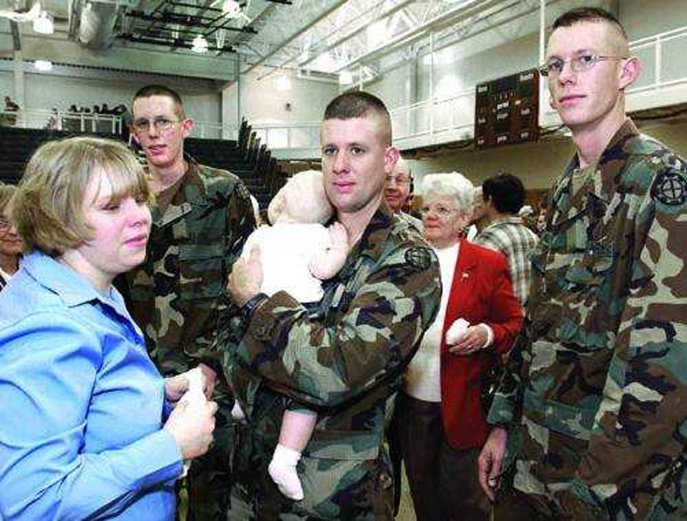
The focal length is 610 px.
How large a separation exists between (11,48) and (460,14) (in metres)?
12.2

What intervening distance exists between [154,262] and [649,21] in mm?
12094

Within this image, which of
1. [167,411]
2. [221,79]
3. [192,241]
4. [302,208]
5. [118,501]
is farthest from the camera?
[221,79]

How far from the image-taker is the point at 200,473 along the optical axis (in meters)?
2.31

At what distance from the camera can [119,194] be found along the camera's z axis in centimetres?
129

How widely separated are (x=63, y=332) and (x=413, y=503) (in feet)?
7.70

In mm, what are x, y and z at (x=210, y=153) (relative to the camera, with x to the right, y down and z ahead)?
(-3375, -2720, 15438)

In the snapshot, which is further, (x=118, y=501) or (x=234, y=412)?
(x=234, y=412)

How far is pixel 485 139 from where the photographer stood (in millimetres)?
12867

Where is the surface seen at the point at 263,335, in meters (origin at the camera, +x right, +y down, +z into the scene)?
(-0.20, 0.18, 1.49)

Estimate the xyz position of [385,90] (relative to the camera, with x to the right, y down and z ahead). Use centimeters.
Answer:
(138, -556, 1991)

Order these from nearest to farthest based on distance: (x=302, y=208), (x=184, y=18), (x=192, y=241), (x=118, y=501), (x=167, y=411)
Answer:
(x=118, y=501), (x=167, y=411), (x=302, y=208), (x=192, y=241), (x=184, y=18)

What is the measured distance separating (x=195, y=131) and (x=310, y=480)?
777 inches

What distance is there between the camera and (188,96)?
20391 mm

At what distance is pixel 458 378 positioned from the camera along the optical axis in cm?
282

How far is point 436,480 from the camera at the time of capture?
2910mm

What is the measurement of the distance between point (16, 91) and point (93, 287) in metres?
19.1

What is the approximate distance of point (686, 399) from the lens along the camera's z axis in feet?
4.24

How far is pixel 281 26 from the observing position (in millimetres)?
16844

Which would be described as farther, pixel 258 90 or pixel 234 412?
pixel 258 90

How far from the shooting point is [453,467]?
9.27ft

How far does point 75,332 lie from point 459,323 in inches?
72.3

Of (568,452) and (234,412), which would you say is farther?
(234,412)
